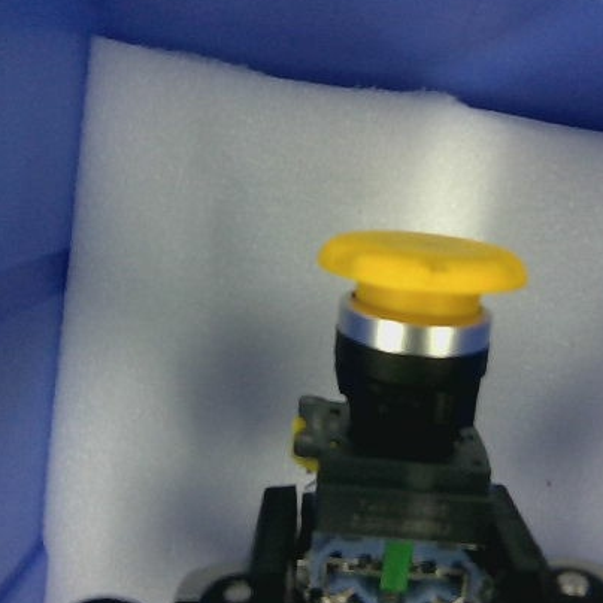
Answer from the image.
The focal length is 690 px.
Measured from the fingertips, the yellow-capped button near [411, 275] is 6.9 cm away.
